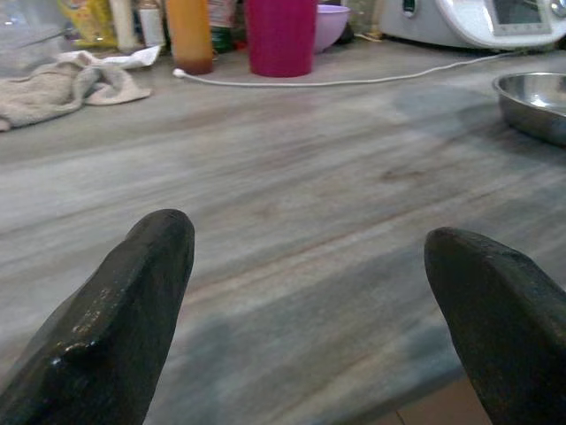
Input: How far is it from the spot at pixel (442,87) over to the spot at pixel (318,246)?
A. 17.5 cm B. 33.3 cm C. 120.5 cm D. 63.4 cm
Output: B
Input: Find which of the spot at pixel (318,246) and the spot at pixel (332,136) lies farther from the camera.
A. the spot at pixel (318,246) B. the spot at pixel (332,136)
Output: B
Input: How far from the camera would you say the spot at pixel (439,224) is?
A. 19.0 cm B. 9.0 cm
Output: A
